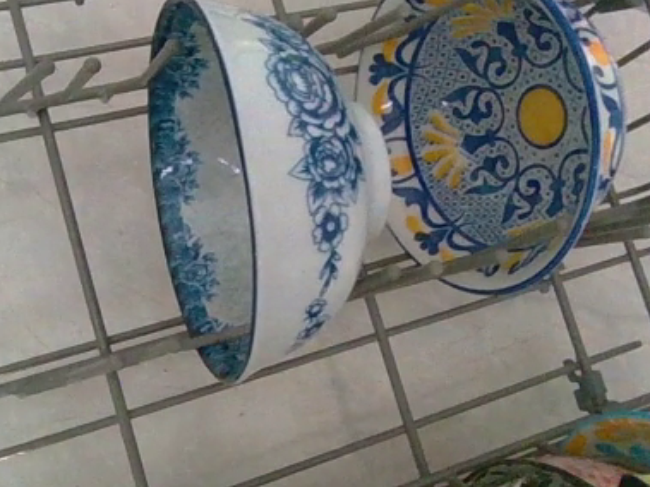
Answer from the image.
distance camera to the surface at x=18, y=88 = 26.7 cm
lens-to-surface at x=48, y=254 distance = 28.1 cm
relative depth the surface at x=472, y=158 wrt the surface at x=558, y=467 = 6.6 cm
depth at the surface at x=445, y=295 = 33.4 cm
